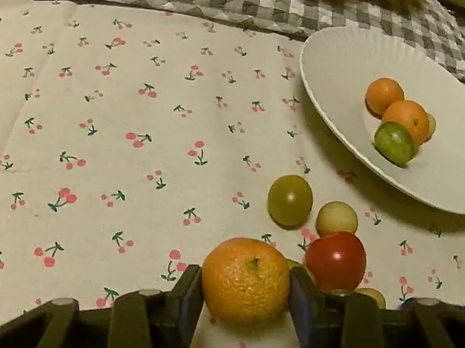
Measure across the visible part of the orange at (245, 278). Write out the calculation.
True size: about 3.4 cm
Opposite edges: (245, 238), (245, 327)
Size in the image = 327 - 238 = 89 px
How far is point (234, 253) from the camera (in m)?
0.145
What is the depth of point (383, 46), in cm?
36.9
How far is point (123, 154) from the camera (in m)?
0.247
